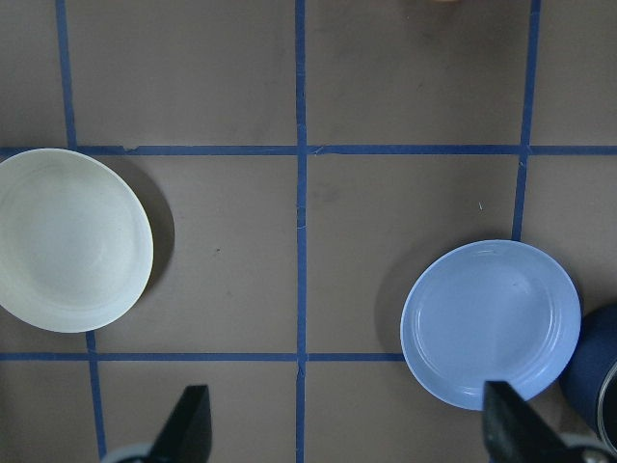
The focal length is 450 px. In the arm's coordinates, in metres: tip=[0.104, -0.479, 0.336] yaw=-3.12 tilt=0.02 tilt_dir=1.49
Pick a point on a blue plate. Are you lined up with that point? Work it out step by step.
Blue plate: at (492, 313)
Spot straight below the gripper: (322, 242)
Gap right in the picture ≈ 0.192 m
Gap up in the picture ≈ -0.085 m
Picture right, in the arm's axes = (cos(yaw), sin(yaw)) = (cos(-3.12), sin(-3.12)) = (-1.000, -0.022)
Picture up, in the arm's axes = (-sin(yaw), cos(yaw)) = (0.022, -1.000)
Move = gap right × picture right + gap up × picture up = 0.192 × (-1.000, -0.022) + (-0.085) × (0.022, -1.000) = (-0.194, 0.081) m
Goal = tip + move = (0.104, -0.479) + (-0.194, 0.081) = (-0.090, -0.398) m
Length of the move = √((-0.194)² + 0.081²) = 0.210 m
Lined up (within 0.02 m)? 0.210 ≥ 0.02, so no
